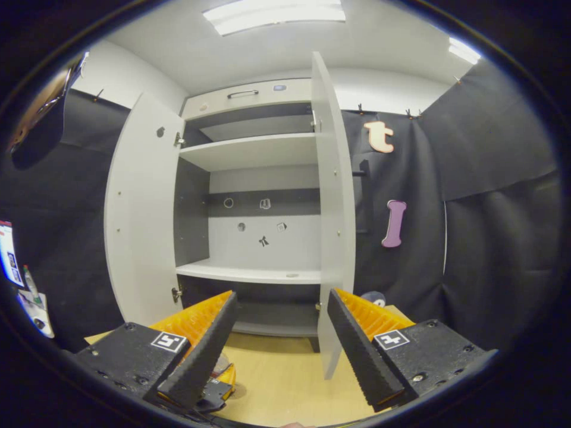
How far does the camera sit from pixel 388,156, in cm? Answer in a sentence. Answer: From the viewpoint of this photo, pixel 388,156 is 94.8 centimeters away.
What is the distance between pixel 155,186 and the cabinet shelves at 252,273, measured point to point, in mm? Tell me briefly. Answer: Straight-line distance, pixel 155,186 to the cabinet shelves at 252,273: 421 millimeters.
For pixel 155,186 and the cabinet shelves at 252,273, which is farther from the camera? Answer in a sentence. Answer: Between the cabinet shelves at 252,273 and pixel 155,186, the one that lies farther from the camera is the cabinet shelves at 252,273.
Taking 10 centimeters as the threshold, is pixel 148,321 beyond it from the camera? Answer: Yes
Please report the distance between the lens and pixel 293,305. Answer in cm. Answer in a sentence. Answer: Relative to the camera, pixel 293,305 sits at a depth of 70.4 centimeters.
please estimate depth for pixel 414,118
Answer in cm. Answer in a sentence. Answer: The range from the camera to pixel 414,118 is 92.9 centimeters.
